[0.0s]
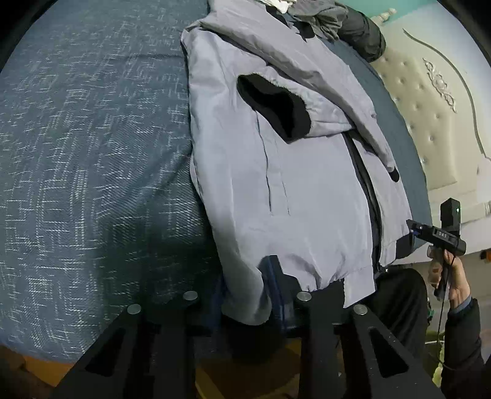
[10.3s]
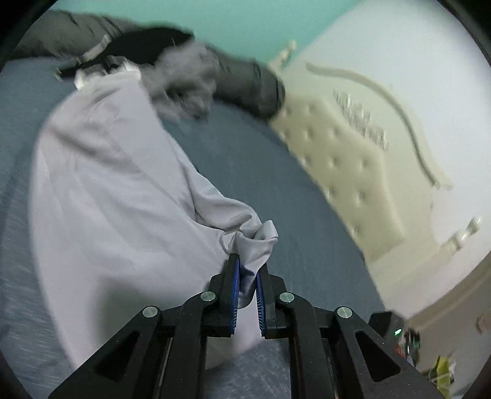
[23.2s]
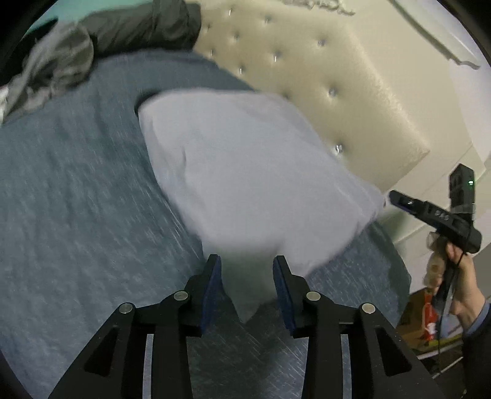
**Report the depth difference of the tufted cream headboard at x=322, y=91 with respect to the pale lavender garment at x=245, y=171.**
Approximately 14.9 cm

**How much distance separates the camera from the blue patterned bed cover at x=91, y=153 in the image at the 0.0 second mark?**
Approximately 9.0 cm

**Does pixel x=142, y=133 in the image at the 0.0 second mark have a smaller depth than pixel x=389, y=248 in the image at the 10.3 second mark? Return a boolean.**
True

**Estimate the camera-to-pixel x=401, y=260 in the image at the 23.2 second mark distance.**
Approximately 31.4 cm

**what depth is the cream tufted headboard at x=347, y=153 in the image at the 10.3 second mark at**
Approximately 71.8 cm

